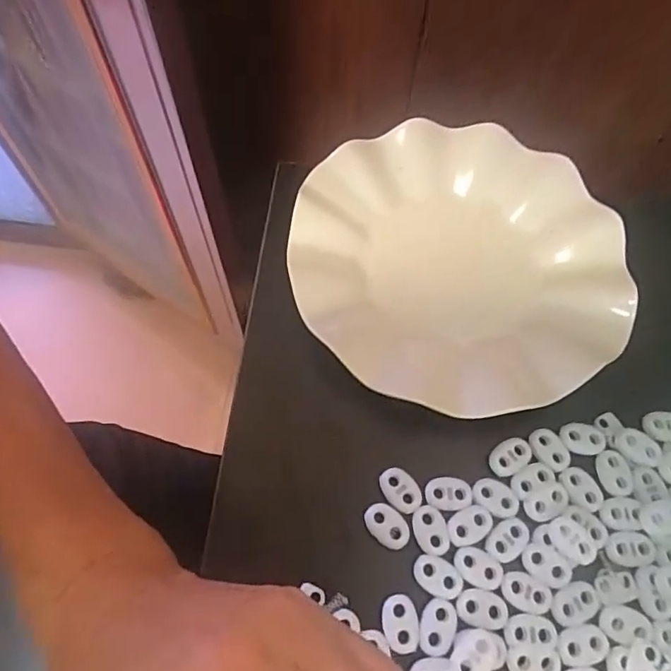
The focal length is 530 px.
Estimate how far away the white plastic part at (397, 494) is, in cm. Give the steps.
Edges: (384, 471), (417, 509)
True size ≈ 2.4 cm
Size in the image = sqrt((417 - 384)^2 + (509 - 471)^2) = 50 px
Depth = focal length * true size / size in the image = 530 * 2.4 / 50 = 25.4 cm
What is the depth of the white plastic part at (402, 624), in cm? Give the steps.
Edges: (398, 594), (402, 654)
True size ≈ 2.6 cm
Size in the image = sqrt((402 - 398)^2 + (654 - 594)^2) = 60 px
Depth = focal length * true size / size in the image = 530 * 2.6 / 60 = 23.0 cm
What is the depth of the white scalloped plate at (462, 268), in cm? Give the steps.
Edges: (287, 272), (631, 274)
True size ≈ 19.7 cm
Size in the image = sqrt((631 - 287)^2 + (274 - 272)^2) = 344 px
Depth = focal length * true size / size in the image = 530 * 19.7 / 344 = 30.4 cm
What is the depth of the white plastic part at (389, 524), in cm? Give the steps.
Edges: (368, 507), (406, 544)
True size ≈ 2.5 cm
Size in the image = sqrt((406 - 368)^2 + (544 - 507)^2) = 53 px
Depth = focal length * true size / size in the image = 530 * 2.5 / 53 = 25.0 cm
